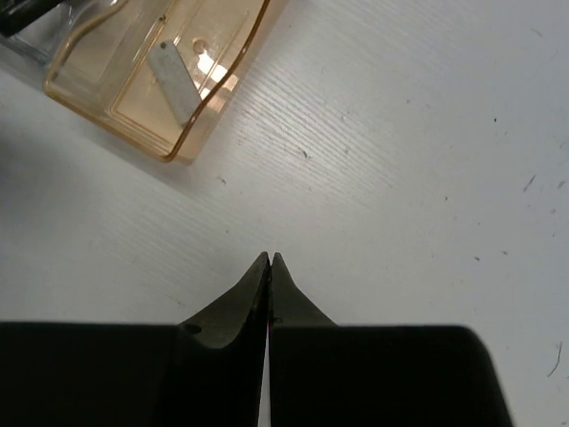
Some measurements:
Operator: please estimate depth for the small grey block at pixel [178, 83]
I need it in m. Reply in plain English.
Robot: Estimated at 0.265 meters.
Operator: does the camera sit more than 0.55 meters from the spot at pixel [288, 155]
Yes or no?
Robot: no
Operator: Find out if the orange bin at pixel [105, 103] is farther than 0.11 meters from the camera
Yes or no?
Robot: yes
Operator: What's the straight distance from the spot at pixel [378, 13] over to the orange bin at pixel [105, 103]? I need it in m. Reply in plain English.
Robot: 0.204 meters or so.
Operator: How far apart, point to point, are the spot at pixel [108, 78] and the small grey block at pixel [178, 83]? I need it in m. Reply in plain English.
Robot: ~0.049 meters
Operator: Can you measure the spot at pixel [79, 148] to the spot at pixel [100, 92]? I need it in m. Reply in plain English.
Robot: 0.042 meters or so.
